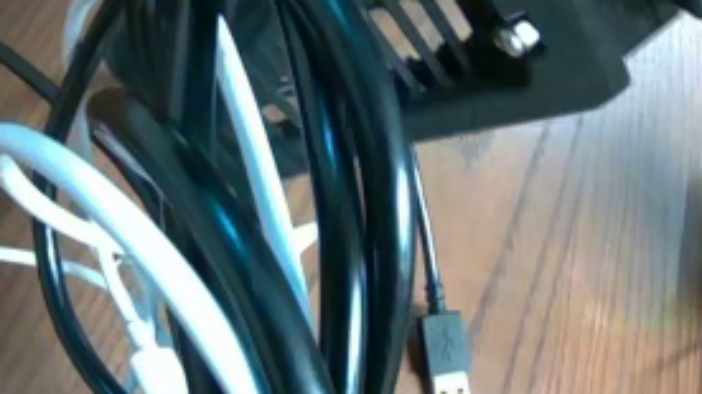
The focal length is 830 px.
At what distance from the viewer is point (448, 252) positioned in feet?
1.018

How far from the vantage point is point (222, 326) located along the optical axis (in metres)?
0.073

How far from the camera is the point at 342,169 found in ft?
0.270

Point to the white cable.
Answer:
(87, 232)

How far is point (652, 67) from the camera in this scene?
0.442 meters

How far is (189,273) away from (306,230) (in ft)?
0.651

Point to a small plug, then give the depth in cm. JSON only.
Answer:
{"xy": [451, 372], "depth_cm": 28.4}

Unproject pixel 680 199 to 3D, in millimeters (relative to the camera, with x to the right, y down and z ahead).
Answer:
(163, 1, 415)

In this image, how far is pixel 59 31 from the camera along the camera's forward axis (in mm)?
250

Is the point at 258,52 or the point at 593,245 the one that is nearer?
the point at 258,52

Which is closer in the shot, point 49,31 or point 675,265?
point 49,31

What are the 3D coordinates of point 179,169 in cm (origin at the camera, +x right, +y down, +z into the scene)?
(-1.6, -0.3, 7.5)

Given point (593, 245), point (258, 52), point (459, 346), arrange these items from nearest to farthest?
point (258, 52), point (459, 346), point (593, 245)

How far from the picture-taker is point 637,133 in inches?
16.25

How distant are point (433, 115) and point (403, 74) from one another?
1.0 cm

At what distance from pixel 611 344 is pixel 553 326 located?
0.113 ft

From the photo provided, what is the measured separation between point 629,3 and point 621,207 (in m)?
0.269

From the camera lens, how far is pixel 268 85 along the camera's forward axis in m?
0.128

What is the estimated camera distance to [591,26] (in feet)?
0.419
